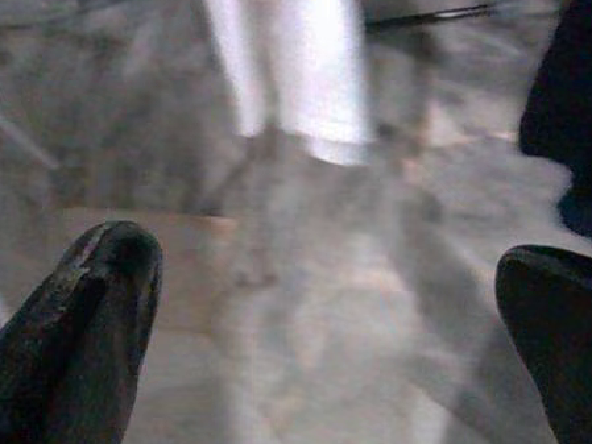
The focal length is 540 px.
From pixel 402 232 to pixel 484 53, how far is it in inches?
16.54

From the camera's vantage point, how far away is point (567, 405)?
0.261 feet

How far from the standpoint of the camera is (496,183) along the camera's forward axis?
934mm

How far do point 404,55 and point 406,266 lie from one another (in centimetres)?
46.3

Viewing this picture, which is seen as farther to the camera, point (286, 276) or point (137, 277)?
point (286, 276)

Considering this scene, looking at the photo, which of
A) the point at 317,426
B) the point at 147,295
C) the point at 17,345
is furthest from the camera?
the point at 317,426

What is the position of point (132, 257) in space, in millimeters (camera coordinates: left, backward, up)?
(25, -81, -5)

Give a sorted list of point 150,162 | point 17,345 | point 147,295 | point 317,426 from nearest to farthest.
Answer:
point 17,345
point 147,295
point 317,426
point 150,162

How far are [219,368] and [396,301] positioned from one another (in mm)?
293

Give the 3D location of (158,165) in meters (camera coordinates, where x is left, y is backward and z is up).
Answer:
(0.259, -1.014, 0.107)

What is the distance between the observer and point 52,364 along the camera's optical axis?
0.200 ft

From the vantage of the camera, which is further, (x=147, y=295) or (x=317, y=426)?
(x=317, y=426)

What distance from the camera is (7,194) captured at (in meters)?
1.012

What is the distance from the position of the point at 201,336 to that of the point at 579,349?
0.808 meters

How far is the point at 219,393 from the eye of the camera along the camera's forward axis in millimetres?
800

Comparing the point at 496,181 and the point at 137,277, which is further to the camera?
the point at 496,181

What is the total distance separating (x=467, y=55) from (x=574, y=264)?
106.5 cm

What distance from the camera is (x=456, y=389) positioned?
760 mm

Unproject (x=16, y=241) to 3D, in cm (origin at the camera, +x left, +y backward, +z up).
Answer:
(49.5, -94.4, -3.5)

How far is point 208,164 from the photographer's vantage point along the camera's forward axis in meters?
1.012

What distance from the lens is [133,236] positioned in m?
0.087

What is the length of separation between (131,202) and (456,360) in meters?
0.614

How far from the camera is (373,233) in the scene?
0.910m
